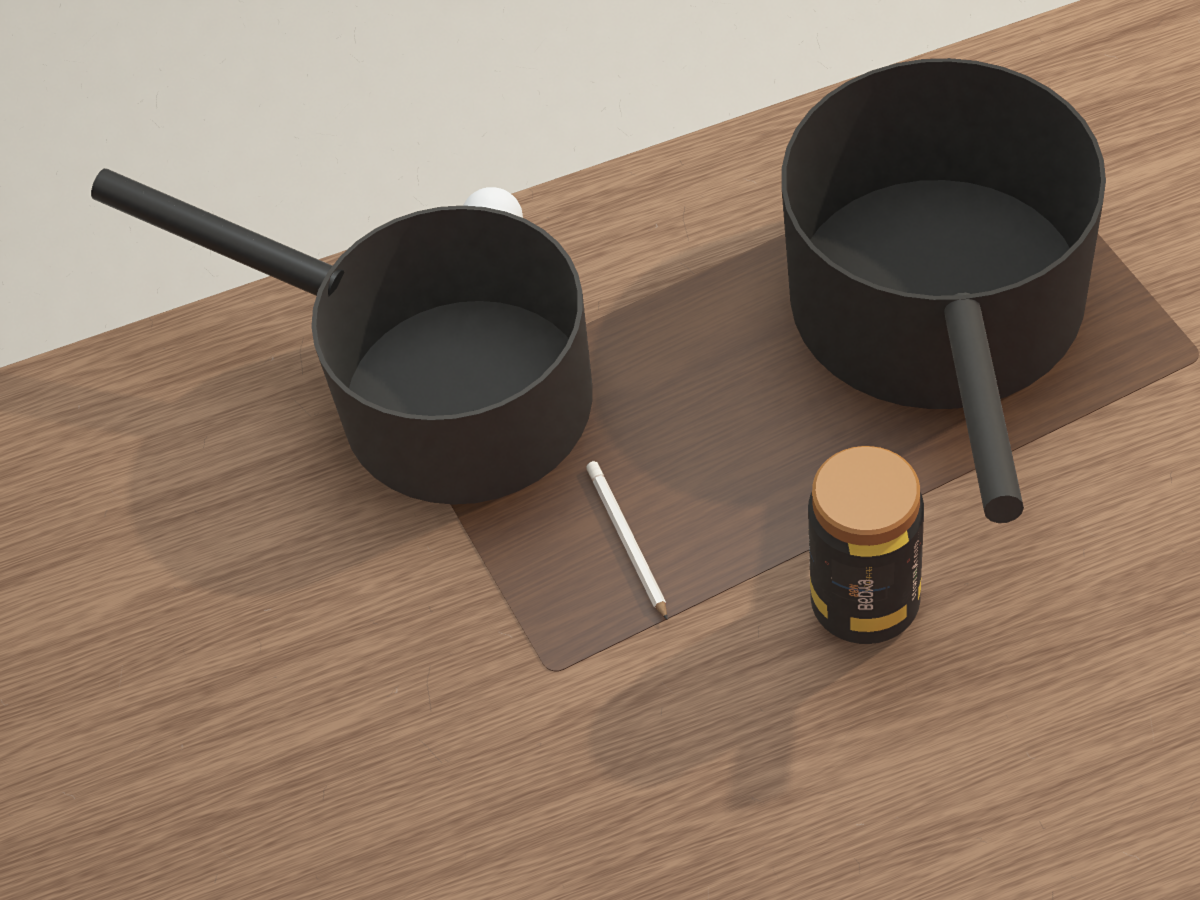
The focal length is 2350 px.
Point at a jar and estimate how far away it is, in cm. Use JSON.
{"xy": [865, 544], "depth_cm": 131.6}
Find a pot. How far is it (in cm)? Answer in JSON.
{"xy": [428, 339], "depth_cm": 156.4}
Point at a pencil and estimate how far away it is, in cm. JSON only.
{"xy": [627, 538], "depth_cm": 145.5}
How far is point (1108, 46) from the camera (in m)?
1.669
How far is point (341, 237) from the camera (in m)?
2.598
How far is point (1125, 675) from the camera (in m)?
1.379
